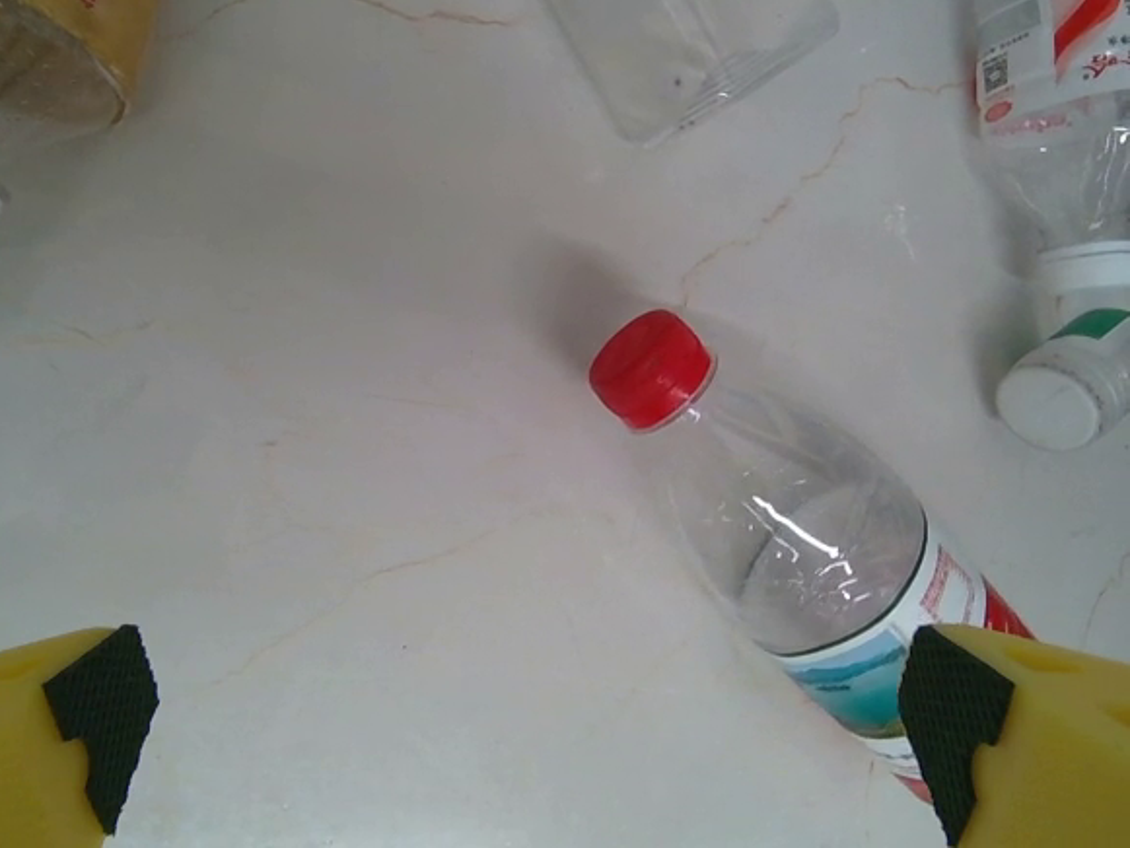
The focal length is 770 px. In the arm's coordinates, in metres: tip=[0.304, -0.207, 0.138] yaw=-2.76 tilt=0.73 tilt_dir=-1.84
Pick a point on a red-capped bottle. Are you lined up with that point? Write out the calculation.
Red-capped bottle: at (800, 539)
Spot straight below the gripper: (302, 563)
Gap right in the picture: about 0.169 m
Gap up in the picture: about -0.003 m
Picture right, in the arm's axes = (cos(yaw), sin(yaw)) = (cos(-2.76), sin(-2.76)) = (-0.928, -0.372)
Picture up, in the arm's axes = (-sin(yaw), cos(yaw)) = (0.372, -0.928)
Move = gap right * picture right + gap up * picture up = 0.169 * (-0.928, -0.372) + (-0.003) * (0.372, -0.928) = (-0.158, -0.060) m
New position = tip + move = (0.304, -0.207) + (-0.158, -0.060) = (0.146, -0.267) m
Distance to move = sqrt((-0.158)^2 + (-0.060)^2) = 0.169 m
Lined up (within 0.02 m)? 0.169 >= 0.02, so no
